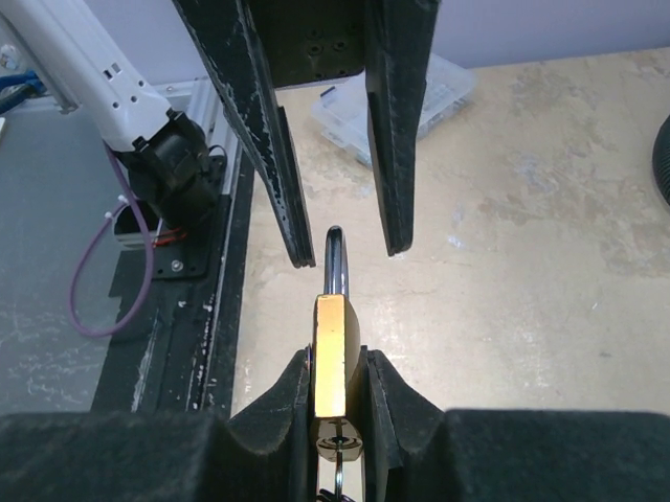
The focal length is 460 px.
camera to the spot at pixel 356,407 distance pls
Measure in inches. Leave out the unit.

4.1

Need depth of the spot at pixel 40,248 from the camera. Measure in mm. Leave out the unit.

598

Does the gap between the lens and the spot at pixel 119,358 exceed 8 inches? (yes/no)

yes

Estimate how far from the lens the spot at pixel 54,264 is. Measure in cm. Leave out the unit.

58.0

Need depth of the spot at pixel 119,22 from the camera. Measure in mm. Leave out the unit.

696

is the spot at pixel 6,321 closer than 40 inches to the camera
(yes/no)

yes

